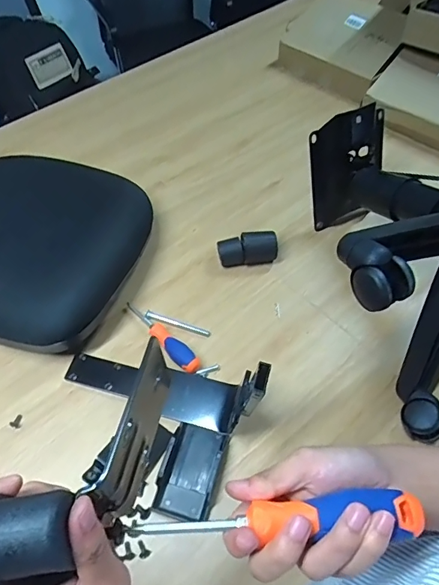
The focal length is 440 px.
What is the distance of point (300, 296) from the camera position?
813 millimetres

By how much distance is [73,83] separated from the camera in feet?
4.431

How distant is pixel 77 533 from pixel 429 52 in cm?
121.7

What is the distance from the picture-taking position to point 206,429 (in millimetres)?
662

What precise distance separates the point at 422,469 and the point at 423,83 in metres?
1.015

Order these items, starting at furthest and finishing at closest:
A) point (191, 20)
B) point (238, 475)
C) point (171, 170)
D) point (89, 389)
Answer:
point (191, 20) > point (171, 170) > point (89, 389) > point (238, 475)

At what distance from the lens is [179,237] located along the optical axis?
898 millimetres

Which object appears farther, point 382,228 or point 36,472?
point 36,472

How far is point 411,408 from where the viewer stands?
2.113 feet

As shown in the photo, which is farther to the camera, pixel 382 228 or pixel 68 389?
pixel 68 389

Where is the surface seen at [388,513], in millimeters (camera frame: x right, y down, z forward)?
(98, 128, 253)

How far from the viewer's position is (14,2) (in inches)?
52.66

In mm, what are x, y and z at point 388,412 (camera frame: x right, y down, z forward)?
(262, 186, 677)

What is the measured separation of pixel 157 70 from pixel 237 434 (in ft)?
4.251

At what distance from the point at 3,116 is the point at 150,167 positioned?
0.638m

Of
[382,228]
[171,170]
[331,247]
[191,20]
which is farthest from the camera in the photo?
[191,20]

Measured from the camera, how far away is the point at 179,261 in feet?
2.799

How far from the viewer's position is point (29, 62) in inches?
50.14

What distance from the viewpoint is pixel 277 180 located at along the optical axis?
3.154 feet

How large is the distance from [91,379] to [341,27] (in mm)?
1107

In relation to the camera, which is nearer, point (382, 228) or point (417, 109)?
point (382, 228)

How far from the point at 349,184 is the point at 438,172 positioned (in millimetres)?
394

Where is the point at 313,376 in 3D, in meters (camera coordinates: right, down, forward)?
(0.154, 0.138, 0.715)
